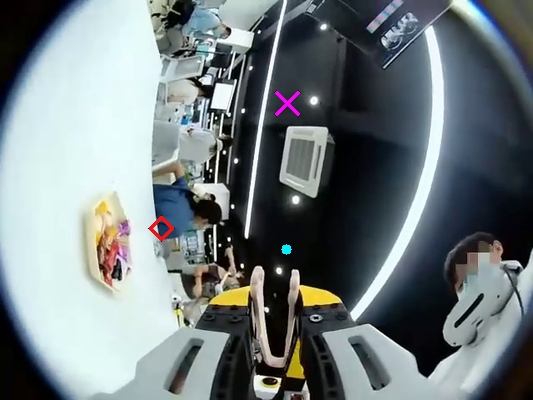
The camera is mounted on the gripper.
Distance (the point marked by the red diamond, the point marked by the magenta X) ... 3.13 metres.
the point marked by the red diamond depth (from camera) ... 0.97 metres.
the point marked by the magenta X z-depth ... 3.02 metres.
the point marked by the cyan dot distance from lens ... 3.37 metres.
